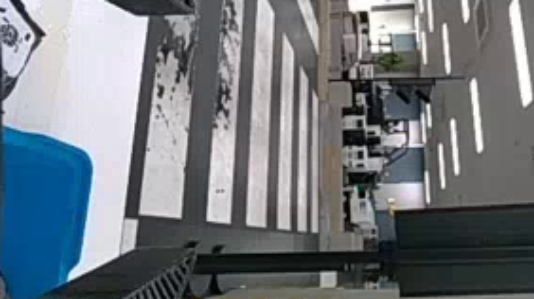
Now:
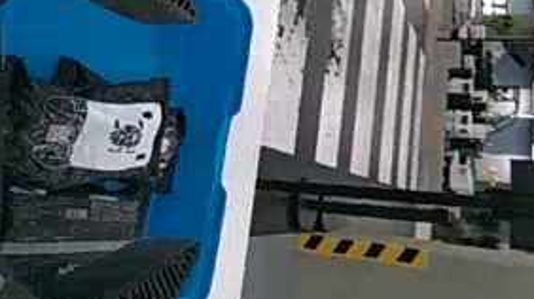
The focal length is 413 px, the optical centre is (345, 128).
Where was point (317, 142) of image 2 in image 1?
[207, 201]
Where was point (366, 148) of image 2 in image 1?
[262, 198]
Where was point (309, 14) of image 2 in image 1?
[192, 69]
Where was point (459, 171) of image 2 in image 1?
[359, 205]
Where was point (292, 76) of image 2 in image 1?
[176, 136]
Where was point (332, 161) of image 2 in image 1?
[225, 217]
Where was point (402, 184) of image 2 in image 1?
[303, 228]
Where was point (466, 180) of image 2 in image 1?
[367, 213]
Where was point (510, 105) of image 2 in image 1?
[401, 136]
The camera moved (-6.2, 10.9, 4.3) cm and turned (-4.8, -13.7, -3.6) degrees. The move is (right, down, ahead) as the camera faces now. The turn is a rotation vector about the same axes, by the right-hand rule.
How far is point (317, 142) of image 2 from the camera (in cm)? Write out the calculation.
In image 1: (207, 201)
Lens distortion: small
Without the rotation = (207, 201) rotated by (4.8, 13.7, 3.6) degrees = (308, 158)
Disparity in y = 158 - 142 = 16 px
Pixels from centre = 158 - 128 = 30 px
Depth = (focal length * move down - pixels from centre * move ahead) / disparity = (413 * 10.9 - 30 * 4.3) / 16 = (4501.7 - 129) / 16 = 4372.7 / 16 = 273.3 cm
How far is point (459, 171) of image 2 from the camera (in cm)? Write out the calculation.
In image 1: (359, 205)
Lens distortion: small
Without the rotation = (359, 205) rotated by (4.8, 13.7, 3.6) degrees = (456, 176)
Disparity in y = 176 - 171 = 5 px, too small to triangulate
Depth by eye: about 950.3 cm
